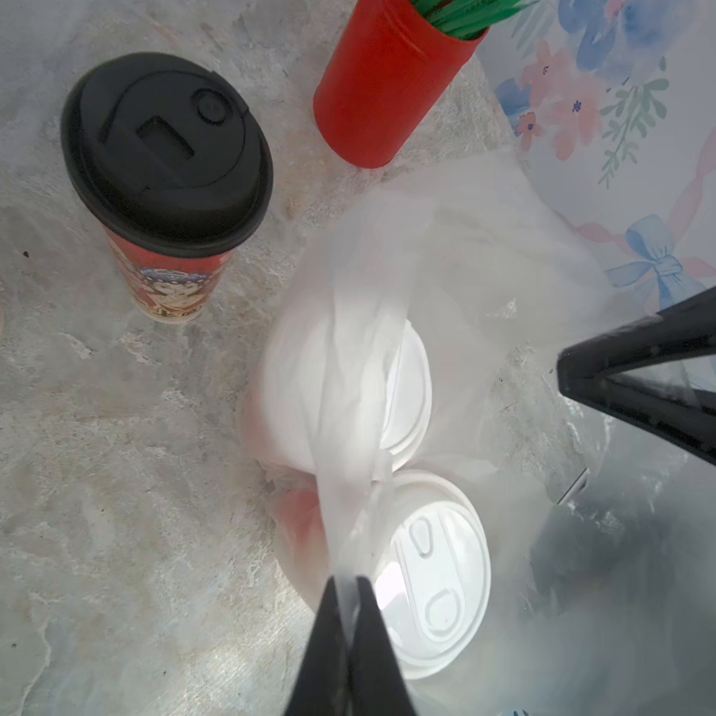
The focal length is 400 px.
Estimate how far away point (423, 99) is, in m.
0.363
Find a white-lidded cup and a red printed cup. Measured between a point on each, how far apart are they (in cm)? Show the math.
White-lidded cup: pixel (433, 570), depth: about 18.5 cm
Red printed cup: pixel (163, 138), depth: about 17.1 cm
Difference across the image: about 21.5 cm
Depth difference = 18.5 - 17.1 = 1.4 cm
Total distance = sqrt(difference across the image^2 + depth difference^2) = sqrt(21.5^2 + 1.4^2) = 21.5 cm
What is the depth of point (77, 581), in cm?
27.3
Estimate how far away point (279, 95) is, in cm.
41.0
